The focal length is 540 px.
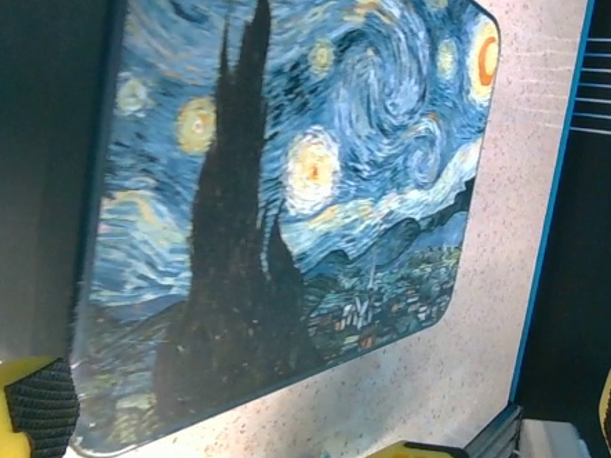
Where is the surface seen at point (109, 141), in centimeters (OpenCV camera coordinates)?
(-3.4, -1.5, 9.4)

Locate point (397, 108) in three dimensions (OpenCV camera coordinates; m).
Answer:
(0.029, -0.038, 0.164)

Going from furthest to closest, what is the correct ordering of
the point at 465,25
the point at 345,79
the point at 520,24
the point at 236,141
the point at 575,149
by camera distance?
the point at 575,149 > the point at 520,24 > the point at 465,25 > the point at 345,79 > the point at 236,141

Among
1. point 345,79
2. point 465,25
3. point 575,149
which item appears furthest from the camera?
point 575,149

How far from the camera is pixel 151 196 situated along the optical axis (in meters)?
0.10

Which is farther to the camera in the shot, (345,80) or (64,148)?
(345,80)

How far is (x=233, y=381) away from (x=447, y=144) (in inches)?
4.59

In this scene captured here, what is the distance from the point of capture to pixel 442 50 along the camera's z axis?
177mm

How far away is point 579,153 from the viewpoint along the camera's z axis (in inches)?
25.57

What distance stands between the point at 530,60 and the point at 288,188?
16.49 inches

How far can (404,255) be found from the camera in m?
0.19

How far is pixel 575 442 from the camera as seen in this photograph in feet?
0.81

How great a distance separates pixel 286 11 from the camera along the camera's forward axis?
0.386ft

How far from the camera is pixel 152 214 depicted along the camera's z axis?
0.10 m

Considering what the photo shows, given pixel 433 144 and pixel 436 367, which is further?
pixel 436 367

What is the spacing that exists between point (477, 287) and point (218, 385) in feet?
1.29

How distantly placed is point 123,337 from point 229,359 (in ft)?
0.10

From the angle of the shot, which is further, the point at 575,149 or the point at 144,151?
the point at 575,149

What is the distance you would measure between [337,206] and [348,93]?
0.03 metres

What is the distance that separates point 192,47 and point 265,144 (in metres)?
0.03

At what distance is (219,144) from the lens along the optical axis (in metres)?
0.11

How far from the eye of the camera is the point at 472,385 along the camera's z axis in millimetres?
532

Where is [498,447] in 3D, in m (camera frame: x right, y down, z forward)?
(0.231, 0.260, 0.649)
